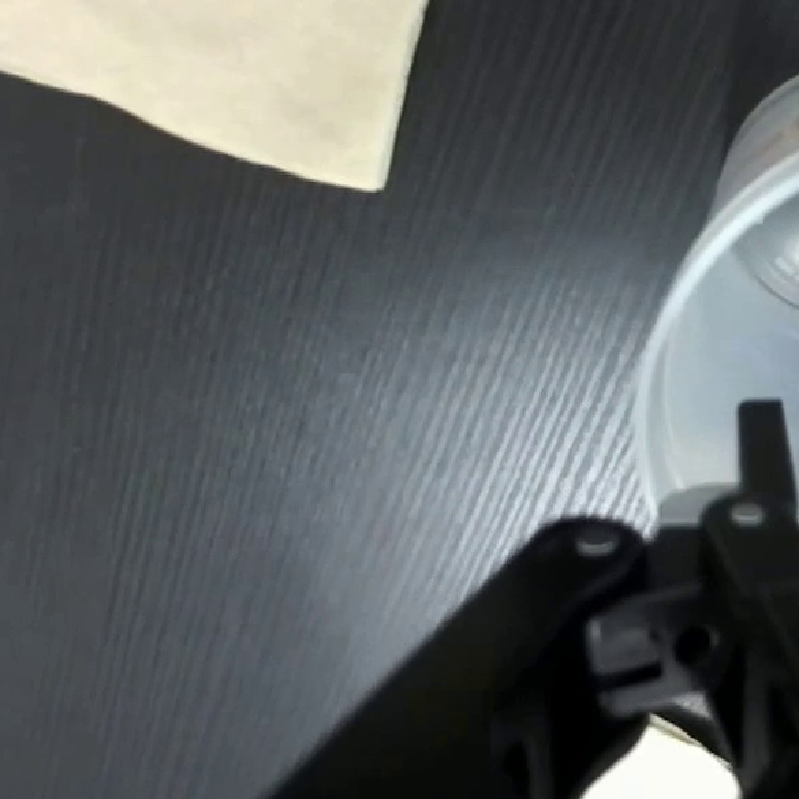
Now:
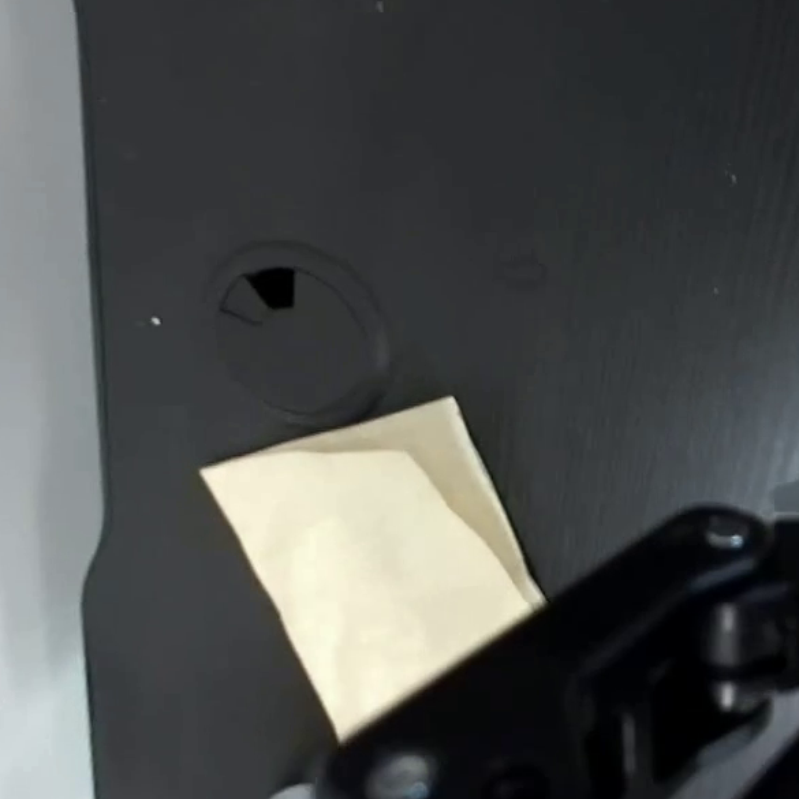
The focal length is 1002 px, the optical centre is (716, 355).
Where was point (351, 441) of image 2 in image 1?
out of view
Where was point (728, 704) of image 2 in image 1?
on the gripper
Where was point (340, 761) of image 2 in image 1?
on the gripper
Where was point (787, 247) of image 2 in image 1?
out of view
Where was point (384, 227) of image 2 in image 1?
out of view
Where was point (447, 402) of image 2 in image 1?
out of view
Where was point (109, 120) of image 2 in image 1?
out of view
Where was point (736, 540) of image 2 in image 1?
on the gripper
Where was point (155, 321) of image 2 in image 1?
out of view
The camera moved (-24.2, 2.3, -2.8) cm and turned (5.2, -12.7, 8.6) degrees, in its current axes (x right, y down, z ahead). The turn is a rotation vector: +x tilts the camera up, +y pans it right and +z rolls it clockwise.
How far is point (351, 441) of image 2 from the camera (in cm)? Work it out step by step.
Same point in image 1: out of view, so can't triangulate
Depth ≈ 36.3 cm
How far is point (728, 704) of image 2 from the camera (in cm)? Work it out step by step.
Same point in image 1: it moves with the camera, so can't triangulate
Depth ≈ 12.2 cm
